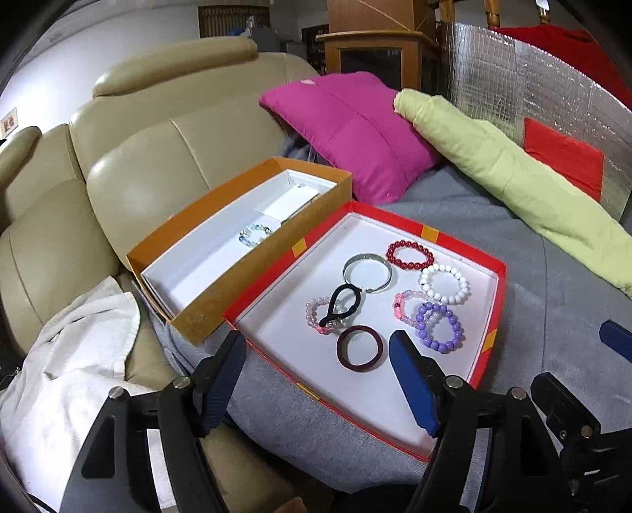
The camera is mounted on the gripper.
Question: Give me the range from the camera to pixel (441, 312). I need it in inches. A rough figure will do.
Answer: 10 in

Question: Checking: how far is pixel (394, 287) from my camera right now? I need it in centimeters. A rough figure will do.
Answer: 29 cm

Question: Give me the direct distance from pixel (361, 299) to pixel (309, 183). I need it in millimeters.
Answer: 264 mm

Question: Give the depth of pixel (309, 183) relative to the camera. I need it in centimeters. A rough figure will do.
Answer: 44 cm

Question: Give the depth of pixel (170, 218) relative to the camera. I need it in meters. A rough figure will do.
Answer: 0.35 m

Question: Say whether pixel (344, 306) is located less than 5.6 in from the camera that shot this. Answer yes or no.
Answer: No

